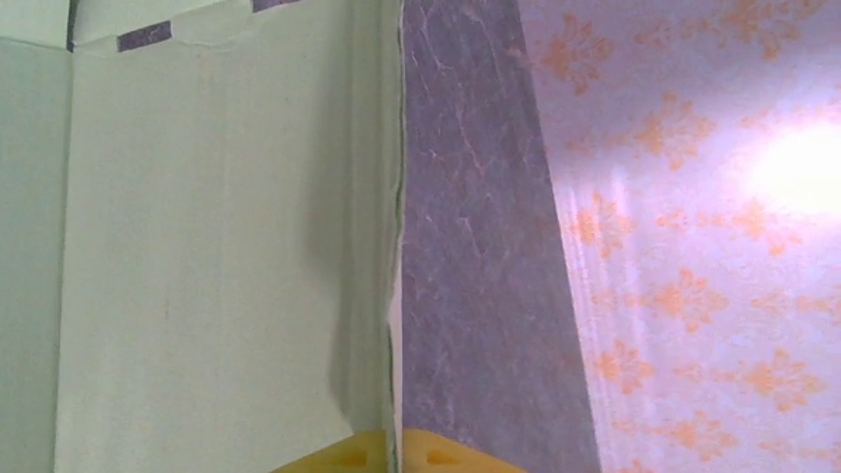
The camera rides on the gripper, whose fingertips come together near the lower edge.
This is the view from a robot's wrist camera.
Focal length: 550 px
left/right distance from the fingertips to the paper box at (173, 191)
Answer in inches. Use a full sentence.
The TCP must translate sideways to align with the paper box at (173, 191), by 2.9 inches to the left.
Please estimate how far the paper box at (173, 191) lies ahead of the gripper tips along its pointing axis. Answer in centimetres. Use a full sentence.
For the fingertips to be even with the paper box at (173, 191), the arm must advance 9.8 centimetres.
